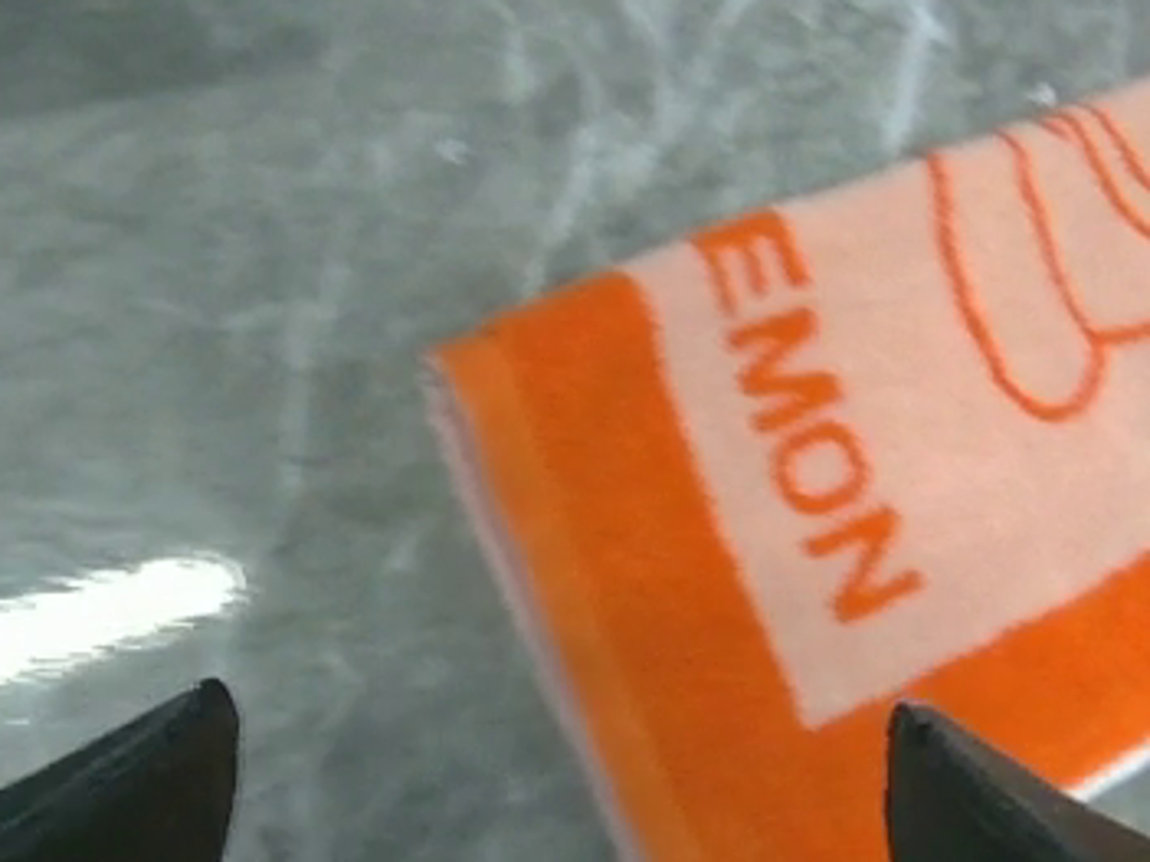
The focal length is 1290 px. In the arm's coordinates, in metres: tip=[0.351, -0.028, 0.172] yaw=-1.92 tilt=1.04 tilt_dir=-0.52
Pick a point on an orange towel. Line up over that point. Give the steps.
Orange towel: pixel (1046, 427)
Spot straight below the gripper: (390, 734)
Gap right in the picture: about 0.174 m
Gap up in the picture: about 0.087 m
Picture right, in the arm's axes = (cos(yaw), sin(yaw)) = (cos(-1.92), sin(-1.92)) = (-0.342, -0.940)
Picture up, in the arm's axes = (-sin(yaw), cos(yaw)) = (0.940, -0.342)
Move = gap right * picture right + gap up * picture up = 0.174 * (-0.342, -0.940) + 0.087 * (0.940, -0.342) = (0.022, -0.193) m
New position = tip + move = (0.351, -0.028) + (0.022, -0.193) = (0.373, -0.221) m
Length of the move = sqrt(0.022^2 + (-0.193)^2) = 0.194 m
Lined up already (within 0.02 m)? 0.194 >= 0.02, so no
